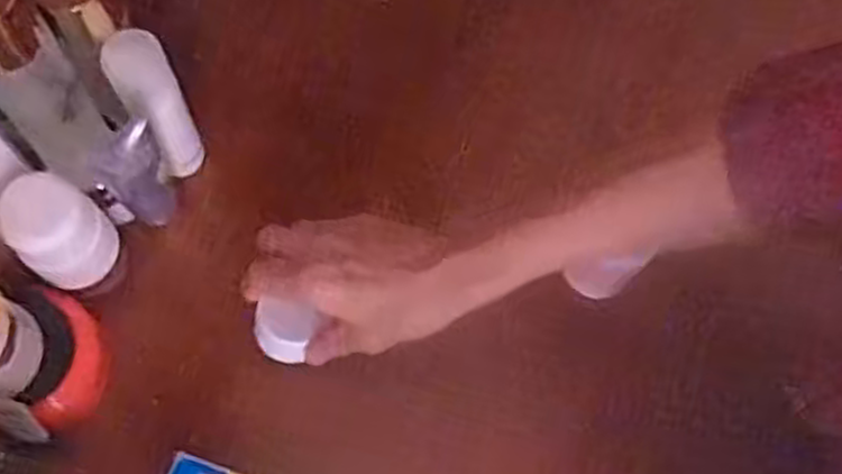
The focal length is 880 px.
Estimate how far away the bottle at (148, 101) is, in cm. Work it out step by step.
Edge pixels: (115, 31), (196, 172)
Physical span ≈ 9.8 cm
Apparent span = sqrt((196 - 115)^2 + (172 - 31)^2) = 163 px
Depth = focal length * physical span / apparent span = 880 * 9.8 / 163 = 52.9 cm
